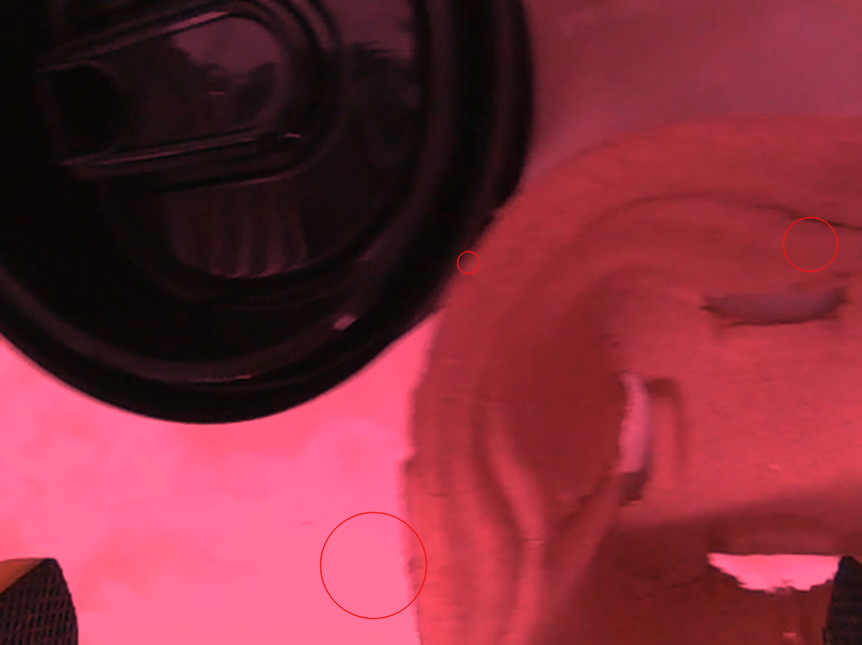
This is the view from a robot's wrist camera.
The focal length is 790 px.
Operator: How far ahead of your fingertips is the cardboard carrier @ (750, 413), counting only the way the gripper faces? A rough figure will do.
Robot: It's 45 mm.
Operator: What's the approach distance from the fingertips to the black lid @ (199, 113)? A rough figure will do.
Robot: About 45 mm along the axis.
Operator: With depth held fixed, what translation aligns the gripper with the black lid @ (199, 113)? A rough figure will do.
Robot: Just 36 mm left and 47 mm up.
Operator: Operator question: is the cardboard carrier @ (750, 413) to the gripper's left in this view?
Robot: no
